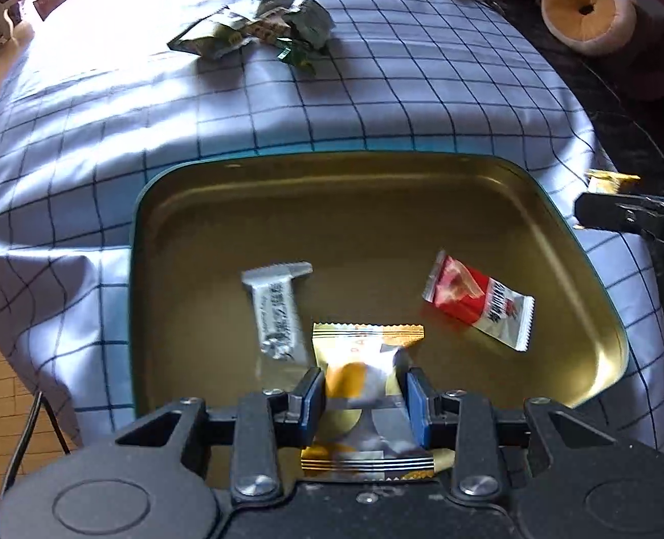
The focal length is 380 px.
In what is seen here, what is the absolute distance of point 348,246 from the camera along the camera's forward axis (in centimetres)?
25.4

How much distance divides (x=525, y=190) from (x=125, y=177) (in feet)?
1.047

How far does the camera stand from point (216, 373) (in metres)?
0.199

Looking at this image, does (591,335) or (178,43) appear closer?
(591,335)

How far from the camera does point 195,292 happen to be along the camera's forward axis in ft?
0.726

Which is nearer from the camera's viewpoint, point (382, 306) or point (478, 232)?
point (382, 306)

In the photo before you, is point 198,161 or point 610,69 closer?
point 198,161

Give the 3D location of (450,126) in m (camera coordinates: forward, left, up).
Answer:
(0.300, -0.100, 0.124)

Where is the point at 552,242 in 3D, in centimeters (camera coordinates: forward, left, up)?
(27.1, -17.7, 2.3)

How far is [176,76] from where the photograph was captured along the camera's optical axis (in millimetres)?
288

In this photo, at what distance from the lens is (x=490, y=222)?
0.281 metres

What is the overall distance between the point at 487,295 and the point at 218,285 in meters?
0.173

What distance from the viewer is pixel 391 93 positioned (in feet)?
0.996

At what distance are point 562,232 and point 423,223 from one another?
0.116m

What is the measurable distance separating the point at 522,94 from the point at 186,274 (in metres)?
0.366

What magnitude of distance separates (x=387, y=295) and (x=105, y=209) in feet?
0.681

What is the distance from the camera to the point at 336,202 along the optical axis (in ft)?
0.878

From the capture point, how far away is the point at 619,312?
0.751 feet

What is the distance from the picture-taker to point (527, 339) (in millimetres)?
225

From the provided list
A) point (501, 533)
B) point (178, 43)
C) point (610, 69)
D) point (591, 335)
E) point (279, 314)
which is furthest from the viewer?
point (610, 69)

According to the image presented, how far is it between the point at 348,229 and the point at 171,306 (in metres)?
0.127

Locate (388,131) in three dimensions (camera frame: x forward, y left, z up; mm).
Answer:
(285, -43, 109)

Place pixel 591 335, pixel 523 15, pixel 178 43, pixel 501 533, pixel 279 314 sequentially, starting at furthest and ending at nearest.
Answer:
pixel 523 15, pixel 178 43, pixel 591 335, pixel 279 314, pixel 501 533
